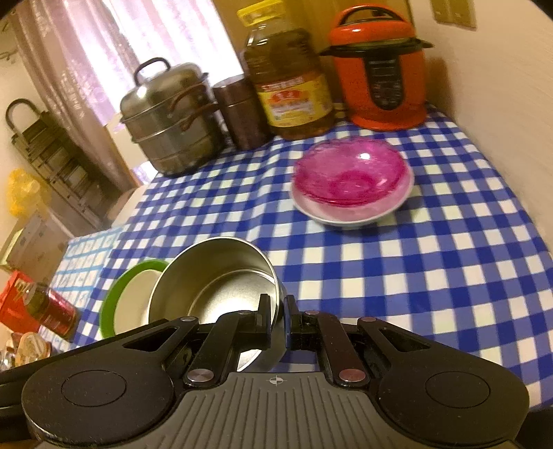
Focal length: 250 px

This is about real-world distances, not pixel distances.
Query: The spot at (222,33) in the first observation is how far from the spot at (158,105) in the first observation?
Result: ~110.1 cm
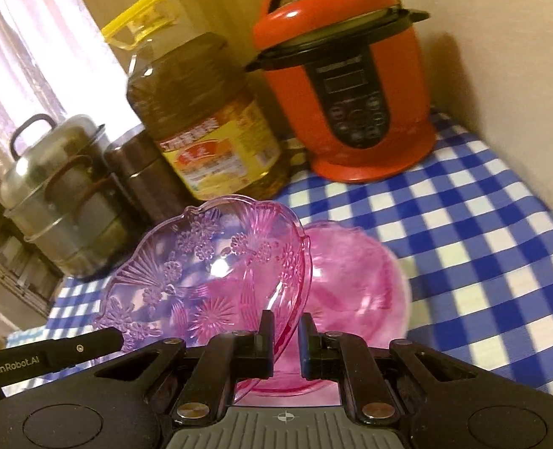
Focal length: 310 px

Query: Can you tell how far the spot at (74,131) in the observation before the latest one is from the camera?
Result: ~162.4 cm
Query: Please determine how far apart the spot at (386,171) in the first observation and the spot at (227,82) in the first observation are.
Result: ~45.8 cm
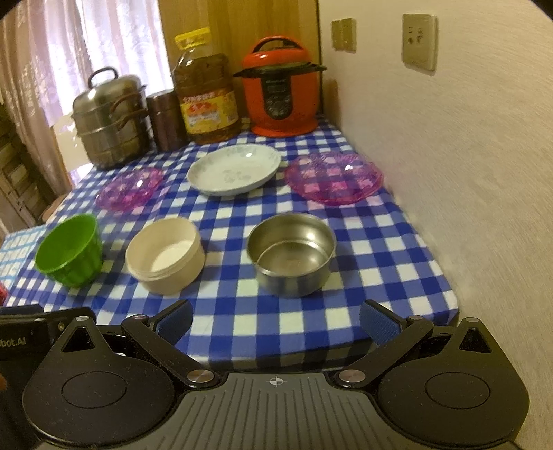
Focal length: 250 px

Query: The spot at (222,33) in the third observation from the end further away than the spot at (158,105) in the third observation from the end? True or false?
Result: true
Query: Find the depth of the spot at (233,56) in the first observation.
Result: ~128.2 cm
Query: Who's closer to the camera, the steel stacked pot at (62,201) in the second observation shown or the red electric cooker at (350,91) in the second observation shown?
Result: the red electric cooker
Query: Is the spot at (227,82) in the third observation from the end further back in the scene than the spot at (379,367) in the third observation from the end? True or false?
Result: true
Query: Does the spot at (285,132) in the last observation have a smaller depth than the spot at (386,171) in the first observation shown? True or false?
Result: false
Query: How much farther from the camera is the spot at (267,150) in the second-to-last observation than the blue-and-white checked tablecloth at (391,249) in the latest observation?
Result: 9.5 cm
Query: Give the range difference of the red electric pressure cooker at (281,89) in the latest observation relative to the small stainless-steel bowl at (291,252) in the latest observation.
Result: ~21.2 cm
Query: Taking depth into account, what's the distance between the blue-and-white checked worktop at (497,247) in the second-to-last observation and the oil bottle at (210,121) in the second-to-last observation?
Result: ~37.1 cm
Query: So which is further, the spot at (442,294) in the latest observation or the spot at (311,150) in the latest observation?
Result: the spot at (311,150) in the latest observation
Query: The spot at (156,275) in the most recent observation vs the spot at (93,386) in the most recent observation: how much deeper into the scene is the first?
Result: ~26.7 cm
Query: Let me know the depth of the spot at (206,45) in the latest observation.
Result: ~56.1 cm
